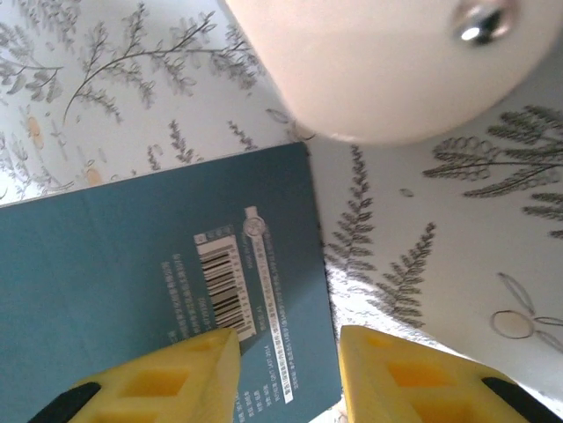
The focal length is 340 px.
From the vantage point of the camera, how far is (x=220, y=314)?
0.289 ft

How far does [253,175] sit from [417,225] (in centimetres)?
4.4

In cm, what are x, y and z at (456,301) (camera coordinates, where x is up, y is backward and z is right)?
(-2.4, -8.9, 4.5)

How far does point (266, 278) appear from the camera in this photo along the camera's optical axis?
3.73 inches

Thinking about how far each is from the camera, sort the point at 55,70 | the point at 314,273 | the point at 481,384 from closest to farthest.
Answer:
the point at 481,384, the point at 314,273, the point at 55,70

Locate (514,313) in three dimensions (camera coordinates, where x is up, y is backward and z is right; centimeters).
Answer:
(-2.5, -8.2, 5.6)

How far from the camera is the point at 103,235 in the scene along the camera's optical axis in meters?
0.07

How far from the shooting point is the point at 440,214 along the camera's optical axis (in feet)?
0.28

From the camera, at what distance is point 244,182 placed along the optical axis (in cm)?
8.7

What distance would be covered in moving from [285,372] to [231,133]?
77mm

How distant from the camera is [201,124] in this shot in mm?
120

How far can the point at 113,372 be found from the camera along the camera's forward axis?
2.63 inches

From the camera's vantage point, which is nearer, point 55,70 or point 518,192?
point 518,192

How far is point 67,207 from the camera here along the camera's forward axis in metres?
0.07

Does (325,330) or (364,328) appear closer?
(364,328)

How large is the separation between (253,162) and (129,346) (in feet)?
0.17

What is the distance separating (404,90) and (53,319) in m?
0.08

